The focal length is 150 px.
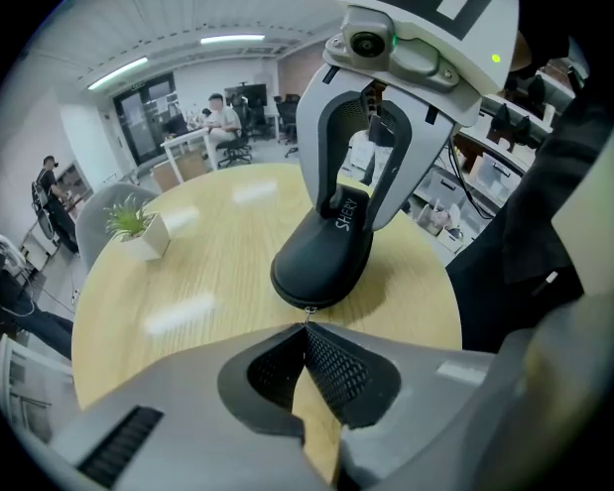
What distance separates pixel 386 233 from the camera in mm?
202

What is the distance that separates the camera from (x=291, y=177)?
300mm

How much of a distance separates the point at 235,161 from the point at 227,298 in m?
3.36

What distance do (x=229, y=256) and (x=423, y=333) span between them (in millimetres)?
227

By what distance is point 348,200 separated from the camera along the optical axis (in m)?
0.14

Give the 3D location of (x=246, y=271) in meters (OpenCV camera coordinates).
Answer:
(-0.066, 0.028, 0.155)

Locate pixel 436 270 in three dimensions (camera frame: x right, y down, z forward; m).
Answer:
(0.174, 0.033, 0.163)

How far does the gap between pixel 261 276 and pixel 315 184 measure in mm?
105

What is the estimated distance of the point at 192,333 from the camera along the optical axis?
4.26 inches

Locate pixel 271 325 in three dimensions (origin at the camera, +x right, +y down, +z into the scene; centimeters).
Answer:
(-3.1, 7.1, 12.0)

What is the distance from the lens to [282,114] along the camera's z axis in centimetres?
249.4

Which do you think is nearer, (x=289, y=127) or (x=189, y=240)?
(x=189, y=240)

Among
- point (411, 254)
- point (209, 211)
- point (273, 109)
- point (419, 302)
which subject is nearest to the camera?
point (419, 302)

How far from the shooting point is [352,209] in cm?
13.5

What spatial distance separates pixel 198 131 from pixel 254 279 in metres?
2.38

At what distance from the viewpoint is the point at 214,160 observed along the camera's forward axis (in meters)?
1.83

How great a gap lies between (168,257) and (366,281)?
0.25m

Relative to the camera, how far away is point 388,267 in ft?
0.54

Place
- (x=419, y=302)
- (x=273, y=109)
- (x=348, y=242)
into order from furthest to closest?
(x=273, y=109)
(x=419, y=302)
(x=348, y=242)

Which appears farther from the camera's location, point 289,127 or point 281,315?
point 289,127

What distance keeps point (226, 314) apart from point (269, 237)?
0.337ft

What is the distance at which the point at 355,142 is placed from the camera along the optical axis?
2.14 meters
